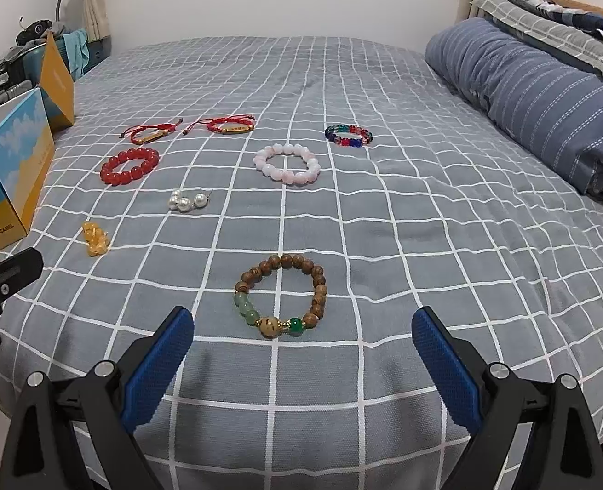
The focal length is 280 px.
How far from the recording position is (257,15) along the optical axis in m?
0.90

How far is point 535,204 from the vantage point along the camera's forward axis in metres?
0.27

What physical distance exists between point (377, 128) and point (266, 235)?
281 mm

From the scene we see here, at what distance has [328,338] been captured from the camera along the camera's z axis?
157mm

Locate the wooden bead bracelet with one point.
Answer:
(282,295)

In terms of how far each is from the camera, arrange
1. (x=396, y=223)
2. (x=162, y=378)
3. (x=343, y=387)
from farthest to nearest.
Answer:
1. (x=396, y=223)
2. (x=343, y=387)
3. (x=162, y=378)

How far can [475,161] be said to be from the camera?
327 mm

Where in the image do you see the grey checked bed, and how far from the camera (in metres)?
(390, 192), 0.264 metres

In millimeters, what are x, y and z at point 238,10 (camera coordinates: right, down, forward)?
(-276, -997, 882)

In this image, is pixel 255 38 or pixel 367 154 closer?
pixel 367 154

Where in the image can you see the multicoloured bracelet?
(349,135)

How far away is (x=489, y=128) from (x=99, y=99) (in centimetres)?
102.3

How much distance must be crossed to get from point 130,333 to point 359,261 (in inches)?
6.53

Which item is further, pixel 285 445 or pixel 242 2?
pixel 242 2

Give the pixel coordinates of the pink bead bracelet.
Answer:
(287, 163)

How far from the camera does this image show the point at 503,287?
7.29 inches

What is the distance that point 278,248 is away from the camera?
20.7 cm

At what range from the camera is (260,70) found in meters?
0.70

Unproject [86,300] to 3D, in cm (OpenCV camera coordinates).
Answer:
(-15.4, 4.2, 15.7)

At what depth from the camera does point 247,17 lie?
2.969 ft

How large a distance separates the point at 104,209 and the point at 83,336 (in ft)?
0.48
